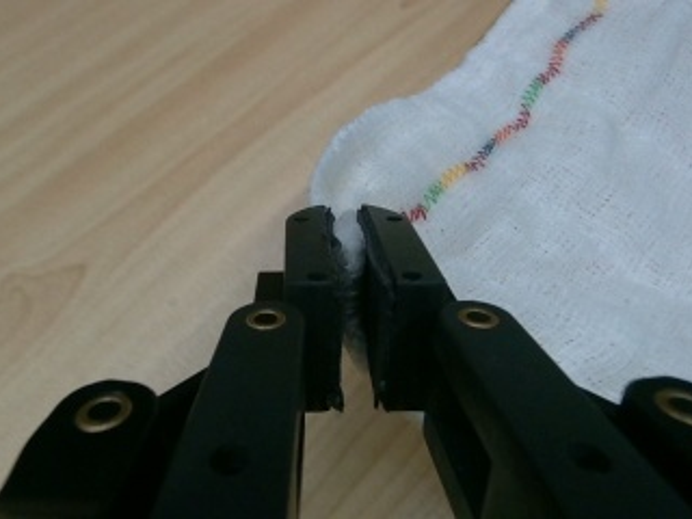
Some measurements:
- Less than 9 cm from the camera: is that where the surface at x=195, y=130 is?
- no
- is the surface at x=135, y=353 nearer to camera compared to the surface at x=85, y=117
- yes
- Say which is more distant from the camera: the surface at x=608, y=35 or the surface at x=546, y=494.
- the surface at x=608, y=35
